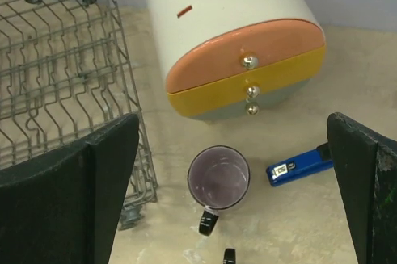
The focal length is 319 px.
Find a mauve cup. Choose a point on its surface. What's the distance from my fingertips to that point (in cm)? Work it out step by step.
Where the fingertips would meet: pixel (232, 119), depth ≈ 15.0 cm
Mauve cup: pixel (218, 178), depth ≈ 50.2 cm
Ahead = object depth - fingertip depth = 50.2 - 15.0 = 35.2 cm
Right of the fingertips ≈ -2.5 cm
Down from the fingertips ≈ 13.1 cm
Total distance = √(ahead² + right² + down²) = √(35.2² + (-2.5)² + 13.1²) = 37.6 cm
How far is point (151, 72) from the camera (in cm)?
62.5
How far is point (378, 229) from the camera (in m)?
0.097
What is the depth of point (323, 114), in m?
0.564
